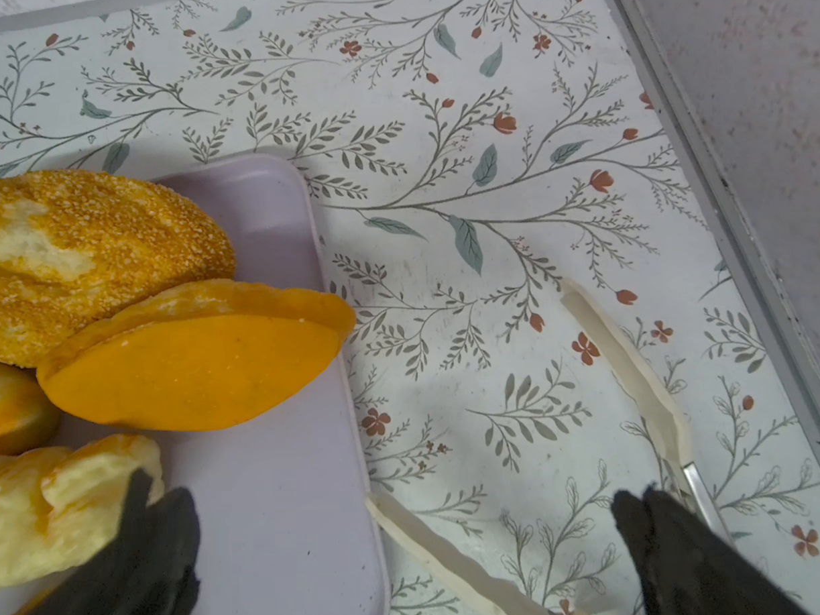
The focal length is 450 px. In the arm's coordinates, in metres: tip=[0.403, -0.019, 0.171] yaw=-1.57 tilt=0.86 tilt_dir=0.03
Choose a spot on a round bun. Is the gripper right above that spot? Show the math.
Round bun: at (29, 255)
Where the gripper would land: (425, 483)
Gap right in the picture ≈ -0.188 m
Gap up in the picture ≈ 0.096 m
Picture right, in the arm's axes = (cos(yaw), sin(yaw)) = (cos(-1.57), sin(-1.57)) = (0.001, -1.000)
Picture up, in the arm's axes = (-sin(yaw), cos(yaw)) = (1.000, 0.001)
Move = gap right × picture right + gap up × picture up = -0.188 × (0.001, -1.000) + 0.096 × (1.000, 0.001) = (0.096, 0.188) m
Goal = tip + move = (0.403, -0.019) + (0.096, 0.188) = (0.499, 0.169) m
Distance to move = √(0.096² + 0.188²) = 0.211 m
Lined up (within 0.02 m)? 0.211 ≥ 0.02, so no
